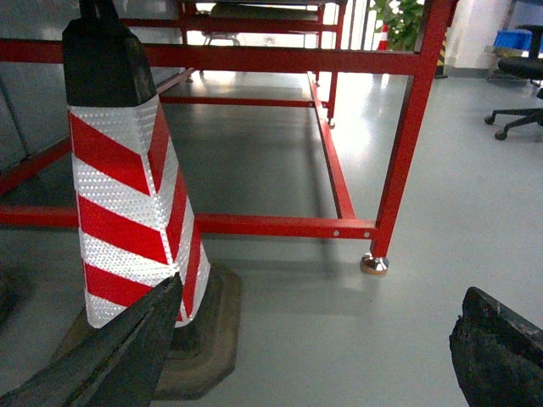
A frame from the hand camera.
[request] Please tell me the depth of point (478, 336) as seen from the camera. (in centimeters) Digits only.
[reply] 8.8
[request] Estimate the distance from the camera to point (104, 316). (in centimeters) Digits only.
[reply] 62.9
[request] I want to know how far point (383, 318) is from the camera. (in centimeters) Digits only.
[reply] 81.6
[request] Point (15, 134) closer than point (331, 309)?
[reply] nope
[request] Pick the farther one: point (91, 365) or point (311, 157).
[reply] point (311, 157)
[request] distance point (331, 309) and point (104, 316)
(in centimeters) Digits only.
[reply] 49.8
